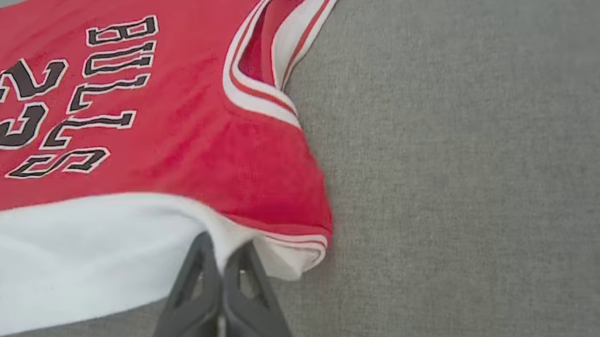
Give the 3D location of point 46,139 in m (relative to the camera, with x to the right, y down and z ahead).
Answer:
(-0.166, -0.020, 0.264)

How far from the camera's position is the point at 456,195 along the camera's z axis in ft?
0.634

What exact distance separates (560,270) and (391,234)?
0.062 metres

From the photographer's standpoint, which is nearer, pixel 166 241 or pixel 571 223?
pixel 166 241

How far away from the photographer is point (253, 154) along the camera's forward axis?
0.208 m

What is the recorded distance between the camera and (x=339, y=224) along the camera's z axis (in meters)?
0.197

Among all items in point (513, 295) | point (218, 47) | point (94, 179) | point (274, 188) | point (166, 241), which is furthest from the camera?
point (218, 47)

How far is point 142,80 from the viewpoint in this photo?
0.272 m

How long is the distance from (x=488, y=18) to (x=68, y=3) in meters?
0.330

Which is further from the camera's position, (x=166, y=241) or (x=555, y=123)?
(x=555, y=123)

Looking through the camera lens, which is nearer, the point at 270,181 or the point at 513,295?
the point at 513,295

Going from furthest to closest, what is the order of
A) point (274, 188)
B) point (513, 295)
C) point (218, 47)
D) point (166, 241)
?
point (218, 47) → point (274, 188) → point (513, 295) → point (166, 241)

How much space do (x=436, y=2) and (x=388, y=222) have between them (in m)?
0.136

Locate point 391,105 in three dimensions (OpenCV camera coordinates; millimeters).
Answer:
(44, -30, 223)

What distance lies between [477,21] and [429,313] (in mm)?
155

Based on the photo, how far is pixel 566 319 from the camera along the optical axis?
0.164 meters

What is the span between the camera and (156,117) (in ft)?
0.821

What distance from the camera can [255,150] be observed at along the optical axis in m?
0.207

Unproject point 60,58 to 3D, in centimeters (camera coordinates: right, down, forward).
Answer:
(-18.1, -8.5, 31.2)

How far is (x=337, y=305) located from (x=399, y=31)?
0.152m

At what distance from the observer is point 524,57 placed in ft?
0.731

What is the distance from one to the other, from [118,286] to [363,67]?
0.555ft

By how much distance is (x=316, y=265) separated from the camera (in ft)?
0.623
